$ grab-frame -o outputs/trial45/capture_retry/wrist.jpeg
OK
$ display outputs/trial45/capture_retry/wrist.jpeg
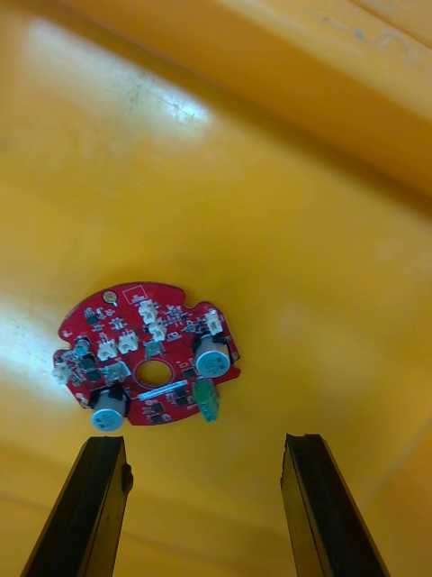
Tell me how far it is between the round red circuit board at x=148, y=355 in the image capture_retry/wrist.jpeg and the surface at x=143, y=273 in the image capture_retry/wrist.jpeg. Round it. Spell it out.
Four centimetres
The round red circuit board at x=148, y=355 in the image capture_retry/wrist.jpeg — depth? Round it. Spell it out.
Eighteen centimetres
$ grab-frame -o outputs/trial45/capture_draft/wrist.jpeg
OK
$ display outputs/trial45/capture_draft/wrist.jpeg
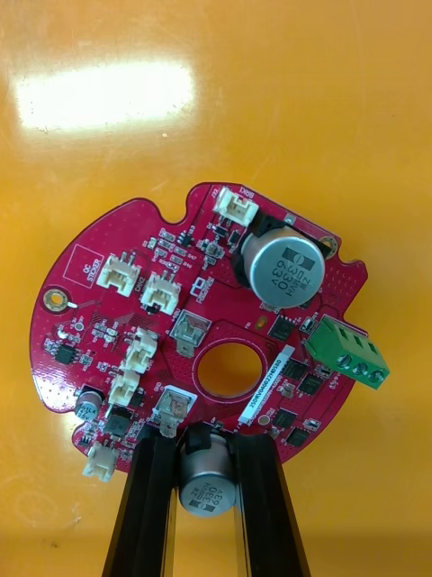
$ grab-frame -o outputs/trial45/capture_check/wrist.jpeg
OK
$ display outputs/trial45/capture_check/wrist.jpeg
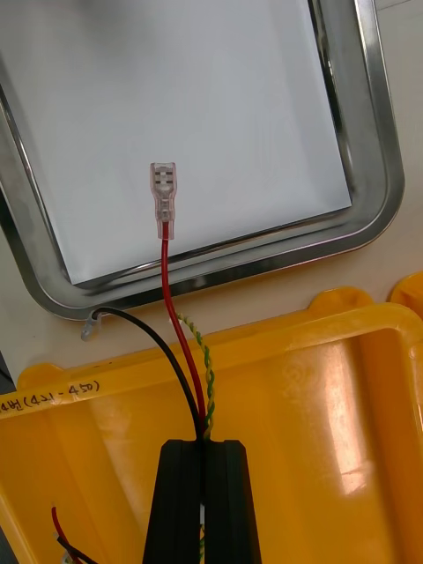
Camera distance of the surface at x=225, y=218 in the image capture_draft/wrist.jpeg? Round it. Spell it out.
Nine centimetres
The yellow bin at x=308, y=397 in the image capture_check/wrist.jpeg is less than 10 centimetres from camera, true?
No
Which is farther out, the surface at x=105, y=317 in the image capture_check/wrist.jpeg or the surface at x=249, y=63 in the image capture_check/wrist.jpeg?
The surface at x=105, y=317 in the image capture_check/wrist.jpeg
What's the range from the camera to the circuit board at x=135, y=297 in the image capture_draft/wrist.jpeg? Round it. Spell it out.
Ten centimetres
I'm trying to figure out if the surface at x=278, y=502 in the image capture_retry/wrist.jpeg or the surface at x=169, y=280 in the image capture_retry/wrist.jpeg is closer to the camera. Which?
The surface at x=169, y=280 in the image capture_retry/wrist.jpeg
